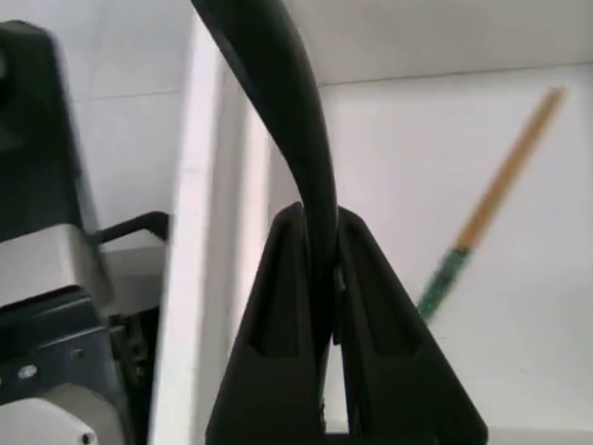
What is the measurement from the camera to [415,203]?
36.5cm

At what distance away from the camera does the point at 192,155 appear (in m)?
0.21

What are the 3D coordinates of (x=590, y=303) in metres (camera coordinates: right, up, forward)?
(0.209, -0.058, 0.317)

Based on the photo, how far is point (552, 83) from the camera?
37.3 centimetres

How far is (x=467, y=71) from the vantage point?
38.6 cm

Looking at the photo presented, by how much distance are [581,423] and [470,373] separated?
0.07m

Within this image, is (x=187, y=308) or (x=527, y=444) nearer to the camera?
(x=187, y=308)

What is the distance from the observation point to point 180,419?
0.559 ft

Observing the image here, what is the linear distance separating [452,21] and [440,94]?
0.221 ft

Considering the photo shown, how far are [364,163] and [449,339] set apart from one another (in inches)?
6.21

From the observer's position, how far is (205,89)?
0.22 meters

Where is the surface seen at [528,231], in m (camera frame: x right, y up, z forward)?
(0.176, -0.007, 0.341)

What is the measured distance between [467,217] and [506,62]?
13.9cm

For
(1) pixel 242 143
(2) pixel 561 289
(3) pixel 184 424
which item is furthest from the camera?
(2) pixel 561 289

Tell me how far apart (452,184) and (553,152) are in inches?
3.20

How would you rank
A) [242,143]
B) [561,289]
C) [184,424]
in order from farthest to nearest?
[561,289] → [242,143] → [184,424]

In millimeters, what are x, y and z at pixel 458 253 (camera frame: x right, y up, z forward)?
(123, -24, 343)

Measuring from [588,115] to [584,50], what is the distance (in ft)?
0.17

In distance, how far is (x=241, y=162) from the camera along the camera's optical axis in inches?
9.37

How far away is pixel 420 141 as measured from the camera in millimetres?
381

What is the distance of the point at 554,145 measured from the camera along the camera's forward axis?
0.36 m

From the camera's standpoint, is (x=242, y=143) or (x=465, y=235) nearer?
(x=242, y=143)
